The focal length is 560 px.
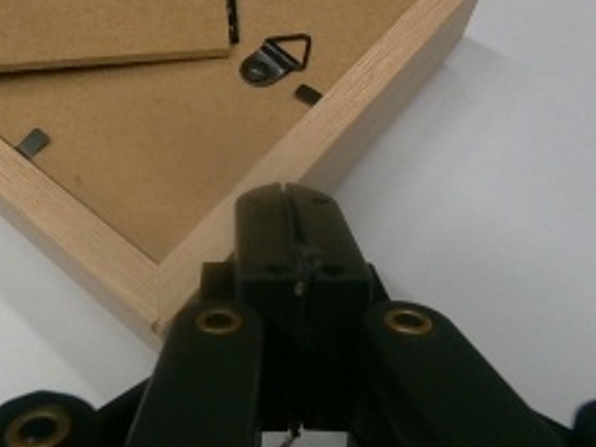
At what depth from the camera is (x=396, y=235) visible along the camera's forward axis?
0.140m

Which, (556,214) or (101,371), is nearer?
(101,371)

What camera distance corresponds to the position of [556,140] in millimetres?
158

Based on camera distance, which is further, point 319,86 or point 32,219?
point 319,86

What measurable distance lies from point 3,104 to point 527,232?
0.127 m

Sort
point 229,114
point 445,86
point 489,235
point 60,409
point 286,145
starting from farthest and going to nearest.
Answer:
point 445,86 → point 489,235 → point 229,114 → point 286,145 → point 60,409

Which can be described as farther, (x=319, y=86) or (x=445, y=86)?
(x=445, y=86)

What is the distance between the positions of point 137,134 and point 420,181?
73 mm

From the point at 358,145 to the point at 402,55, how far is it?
2.2 cm

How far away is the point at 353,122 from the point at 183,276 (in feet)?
0.165

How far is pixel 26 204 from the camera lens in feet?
0.339

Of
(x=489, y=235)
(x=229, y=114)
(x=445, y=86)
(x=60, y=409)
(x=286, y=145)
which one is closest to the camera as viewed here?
(x=60, y=409)

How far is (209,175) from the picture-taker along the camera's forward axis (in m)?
0.099

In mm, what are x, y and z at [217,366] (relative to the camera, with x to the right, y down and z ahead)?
(-9, 15, 60)

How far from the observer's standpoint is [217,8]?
0.133 m

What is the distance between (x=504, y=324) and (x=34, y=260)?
0.359 feet

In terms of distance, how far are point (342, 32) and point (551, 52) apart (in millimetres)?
75

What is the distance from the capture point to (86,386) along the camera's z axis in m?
0.116

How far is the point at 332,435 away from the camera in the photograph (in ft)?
0.370

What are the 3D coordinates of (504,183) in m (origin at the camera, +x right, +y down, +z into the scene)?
(0.052, -0.010, 0.150)

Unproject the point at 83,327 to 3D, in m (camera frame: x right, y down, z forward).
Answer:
(-0.049, 0.024, 0.122)

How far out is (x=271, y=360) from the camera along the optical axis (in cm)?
7.4

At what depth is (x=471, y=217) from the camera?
144mm
